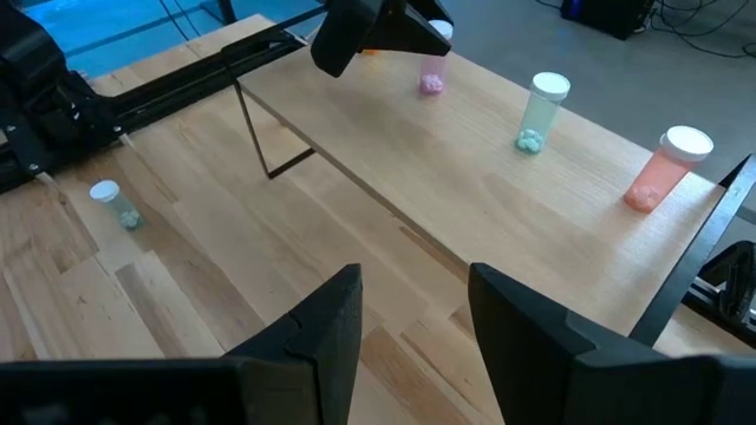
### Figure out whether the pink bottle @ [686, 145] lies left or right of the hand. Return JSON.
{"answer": "right"}

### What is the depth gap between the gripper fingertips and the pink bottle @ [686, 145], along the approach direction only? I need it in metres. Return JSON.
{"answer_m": 0.142}

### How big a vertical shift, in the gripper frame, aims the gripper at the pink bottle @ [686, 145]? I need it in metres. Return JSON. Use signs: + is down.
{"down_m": -0.011}

